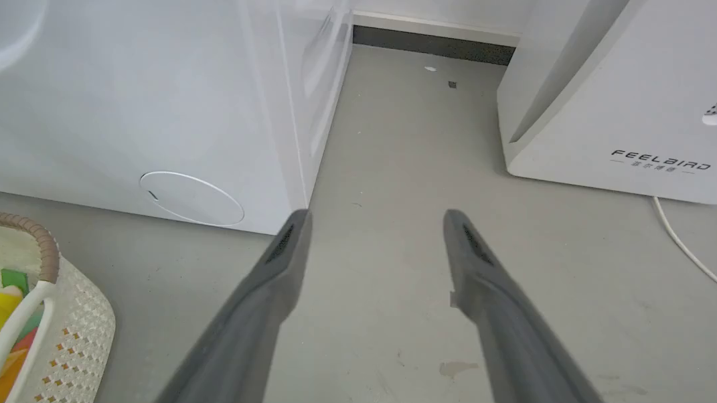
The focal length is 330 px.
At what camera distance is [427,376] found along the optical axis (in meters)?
0.370

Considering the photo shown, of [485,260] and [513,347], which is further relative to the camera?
[485,260]

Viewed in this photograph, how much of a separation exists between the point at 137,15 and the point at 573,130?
471mm

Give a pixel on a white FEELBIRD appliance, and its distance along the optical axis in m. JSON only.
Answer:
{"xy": [647, 96], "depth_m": 0.353}

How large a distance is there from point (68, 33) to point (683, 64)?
53.7 centimetres

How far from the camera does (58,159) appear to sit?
1.141 feet

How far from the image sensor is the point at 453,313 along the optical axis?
41.2cm

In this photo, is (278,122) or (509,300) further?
(278,122)

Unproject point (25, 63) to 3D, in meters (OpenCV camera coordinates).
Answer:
(-0.246, -0.102, 0.238)

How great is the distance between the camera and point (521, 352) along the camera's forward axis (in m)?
0.064

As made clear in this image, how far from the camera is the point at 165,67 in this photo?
22.6cm

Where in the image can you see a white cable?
(700, 263)

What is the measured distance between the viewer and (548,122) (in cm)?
42.0

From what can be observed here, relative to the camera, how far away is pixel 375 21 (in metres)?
0.700

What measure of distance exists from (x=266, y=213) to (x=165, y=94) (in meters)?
0.170

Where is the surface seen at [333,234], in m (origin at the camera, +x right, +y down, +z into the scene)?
(-0.035, 0.047, 0.467)

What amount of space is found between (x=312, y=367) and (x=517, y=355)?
355mm

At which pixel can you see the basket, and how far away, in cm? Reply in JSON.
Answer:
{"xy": [78, 323], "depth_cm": 29.5}

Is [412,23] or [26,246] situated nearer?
[26,246]

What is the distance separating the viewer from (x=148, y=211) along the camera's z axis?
42.3 centimetres
